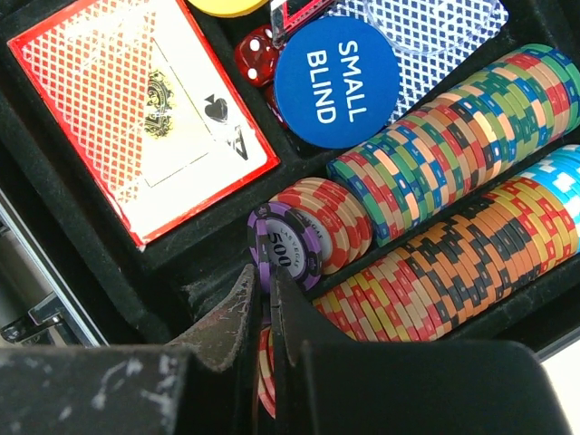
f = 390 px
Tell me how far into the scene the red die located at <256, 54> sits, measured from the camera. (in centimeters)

15.0

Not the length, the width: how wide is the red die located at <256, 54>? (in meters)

0.017

